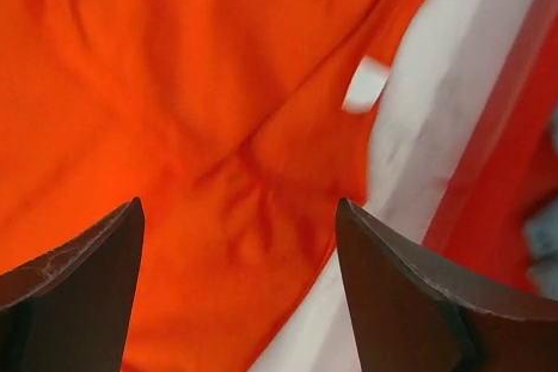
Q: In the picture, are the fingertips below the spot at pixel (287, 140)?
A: Yes.
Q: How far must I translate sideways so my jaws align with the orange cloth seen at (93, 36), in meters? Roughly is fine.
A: Should be 0.08 m to the left.
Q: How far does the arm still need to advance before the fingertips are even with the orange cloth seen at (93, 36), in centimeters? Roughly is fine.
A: That'd be 13 cm.
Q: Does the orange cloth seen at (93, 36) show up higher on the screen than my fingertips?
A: Yes.
